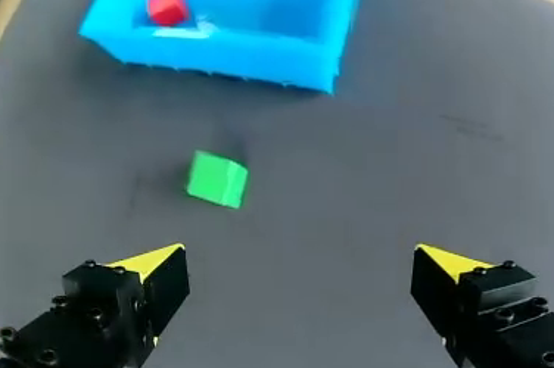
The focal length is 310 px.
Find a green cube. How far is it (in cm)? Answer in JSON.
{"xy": [217, 178], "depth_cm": 20.8}
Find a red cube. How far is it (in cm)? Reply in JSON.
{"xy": [168, 9], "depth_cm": 25.2}
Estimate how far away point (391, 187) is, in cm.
22.1
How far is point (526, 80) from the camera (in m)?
0.230
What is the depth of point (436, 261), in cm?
8.9
